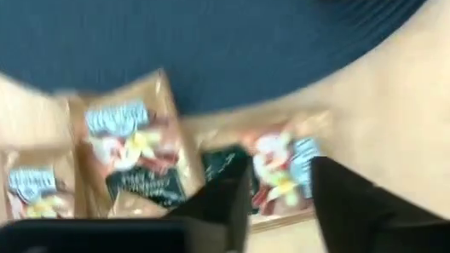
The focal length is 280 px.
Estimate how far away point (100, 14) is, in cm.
15.4
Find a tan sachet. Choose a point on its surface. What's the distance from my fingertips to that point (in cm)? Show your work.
Where the fingertips would meet: at (281, 162), depth ≈ 10.9 cm
Tan sachet: at (139, 159), depth ≈ 15.3 cm
Forward = object depth − fingertip depth = 15.3 − 10.9 = 4.4 cm
Right of the fingertips ≈ -7.5 cm
Down from the fingertips ≈ 0.6 cm
Straight-line distance = √(forward² + right² + down²) = √(4.4² + (-7.5)² + 0.6²) = 8.7 cm
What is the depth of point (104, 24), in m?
0.15
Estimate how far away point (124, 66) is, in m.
0.16
